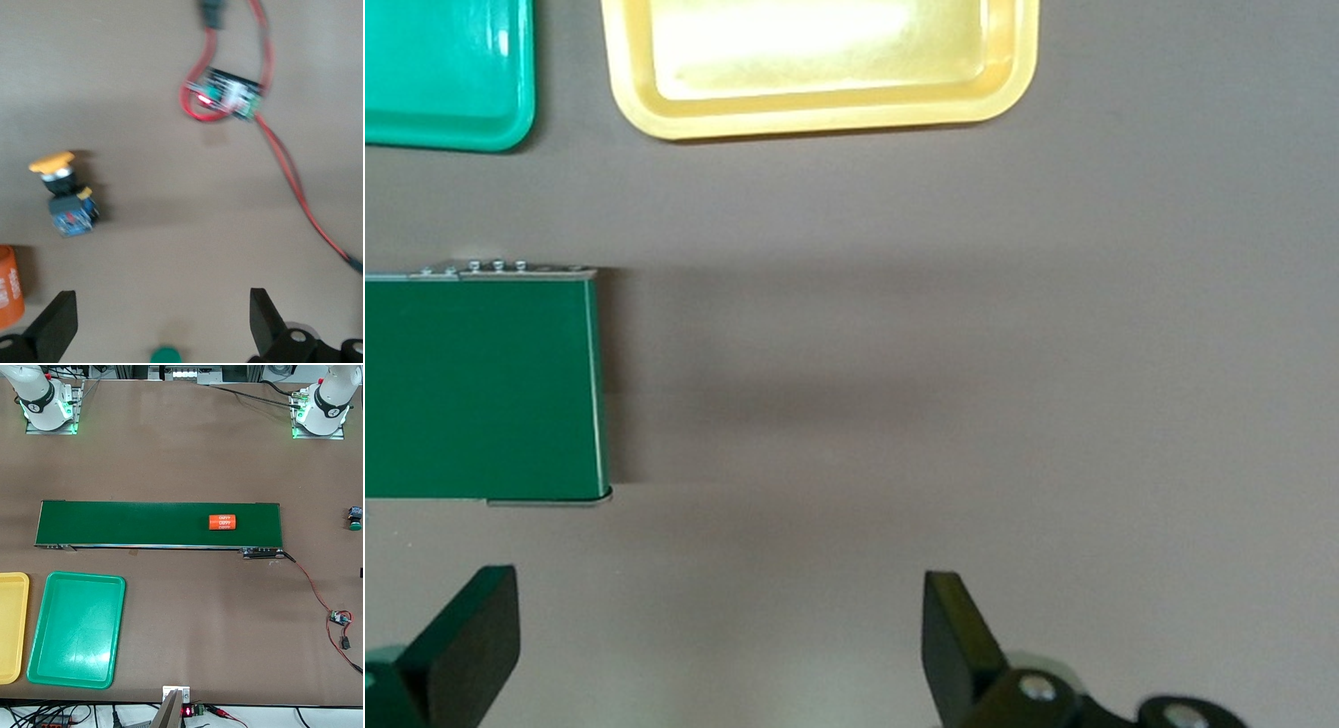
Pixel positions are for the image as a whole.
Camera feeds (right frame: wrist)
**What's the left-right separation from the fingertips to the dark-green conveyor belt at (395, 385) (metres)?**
Left 0.228 m.

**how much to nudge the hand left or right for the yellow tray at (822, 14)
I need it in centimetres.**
Right 4.6 cm.

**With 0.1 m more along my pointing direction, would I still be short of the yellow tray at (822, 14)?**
Yes.

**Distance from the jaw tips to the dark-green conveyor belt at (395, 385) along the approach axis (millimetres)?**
280 mm.

